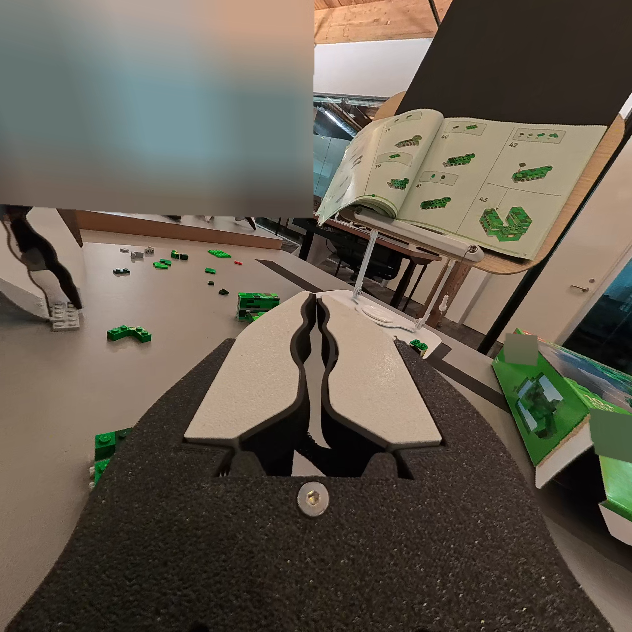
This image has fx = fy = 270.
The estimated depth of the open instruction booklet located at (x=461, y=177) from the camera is 38.5 centimetres.
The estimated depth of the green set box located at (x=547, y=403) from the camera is 27.1 centimetres.
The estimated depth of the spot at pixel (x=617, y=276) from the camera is 265.4 centimetres.
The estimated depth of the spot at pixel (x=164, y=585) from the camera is 4.0 centimetres.
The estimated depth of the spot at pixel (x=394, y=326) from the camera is 46.4 centimetres.
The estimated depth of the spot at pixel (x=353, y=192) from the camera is 40.0 centimetres.
